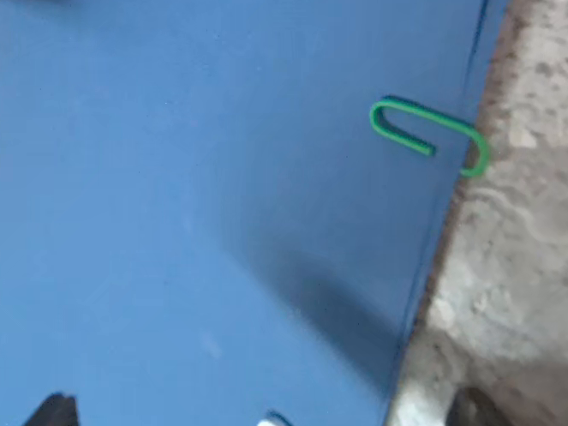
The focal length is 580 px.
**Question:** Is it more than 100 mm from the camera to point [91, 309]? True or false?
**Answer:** true

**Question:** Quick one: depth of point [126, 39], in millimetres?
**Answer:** 138 mm

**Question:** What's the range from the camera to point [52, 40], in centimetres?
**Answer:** 15.7 cm

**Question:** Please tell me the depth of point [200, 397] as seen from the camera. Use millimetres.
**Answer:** 148 mm

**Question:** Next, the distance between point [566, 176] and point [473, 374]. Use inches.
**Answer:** 1.4 in

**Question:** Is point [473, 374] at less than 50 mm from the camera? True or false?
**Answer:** false

